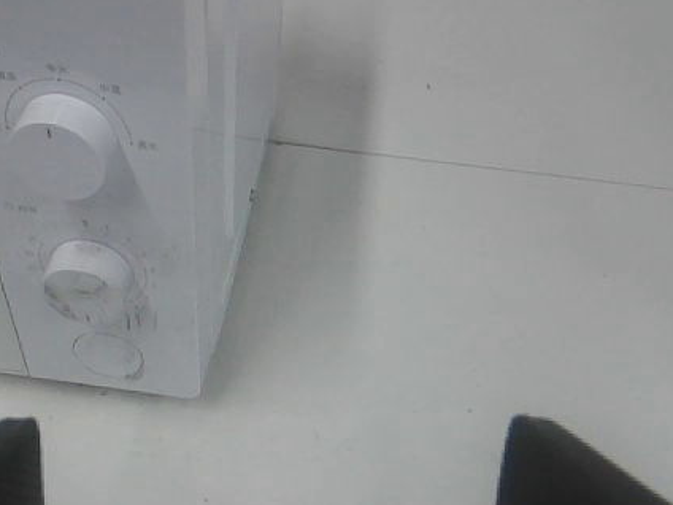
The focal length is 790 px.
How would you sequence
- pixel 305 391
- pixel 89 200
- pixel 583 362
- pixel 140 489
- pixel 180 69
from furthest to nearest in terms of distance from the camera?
pixel 583 362 > pixel 305 391 > pixel 140 489 > pixel 89 200 > pixel 180 69

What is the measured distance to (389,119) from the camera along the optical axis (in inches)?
25.06

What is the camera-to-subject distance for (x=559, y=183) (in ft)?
1.966

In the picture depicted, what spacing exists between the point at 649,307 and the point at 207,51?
13.60 inches

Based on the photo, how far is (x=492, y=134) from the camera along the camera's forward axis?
633mm

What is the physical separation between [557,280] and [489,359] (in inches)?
3.43

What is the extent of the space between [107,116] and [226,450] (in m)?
0.199

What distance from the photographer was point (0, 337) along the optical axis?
39.1cm

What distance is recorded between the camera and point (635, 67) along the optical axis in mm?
721

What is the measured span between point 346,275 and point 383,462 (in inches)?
5.33

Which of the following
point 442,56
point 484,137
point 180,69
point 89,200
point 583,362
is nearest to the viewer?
point 180,69

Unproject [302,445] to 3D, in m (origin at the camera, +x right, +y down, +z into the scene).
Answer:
(-0.018, 0.103, 0.420)

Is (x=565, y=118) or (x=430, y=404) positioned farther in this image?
(x=565, y=118)

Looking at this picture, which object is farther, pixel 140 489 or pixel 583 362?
pixel 583 362

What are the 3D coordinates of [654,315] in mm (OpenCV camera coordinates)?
(198, 39, 516)

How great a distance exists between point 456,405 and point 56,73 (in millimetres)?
282

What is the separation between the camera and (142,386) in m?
0.409

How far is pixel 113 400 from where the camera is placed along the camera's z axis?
42.7 cm

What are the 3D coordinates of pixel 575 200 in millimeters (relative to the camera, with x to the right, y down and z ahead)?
(170, -37, 587)

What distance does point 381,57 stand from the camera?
699 mm

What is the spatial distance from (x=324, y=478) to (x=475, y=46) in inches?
17.86

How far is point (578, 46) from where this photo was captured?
29.00 inches

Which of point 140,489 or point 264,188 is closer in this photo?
point 140,489
